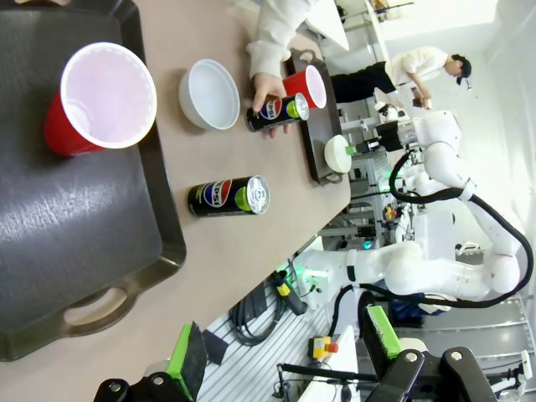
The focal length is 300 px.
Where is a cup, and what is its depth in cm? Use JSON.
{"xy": [307, 83], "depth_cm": 59.3}
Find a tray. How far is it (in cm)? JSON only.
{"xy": [90, 226], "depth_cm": 30.0}
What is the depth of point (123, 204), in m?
0.34
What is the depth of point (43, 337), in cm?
21.9
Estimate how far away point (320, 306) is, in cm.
110.5
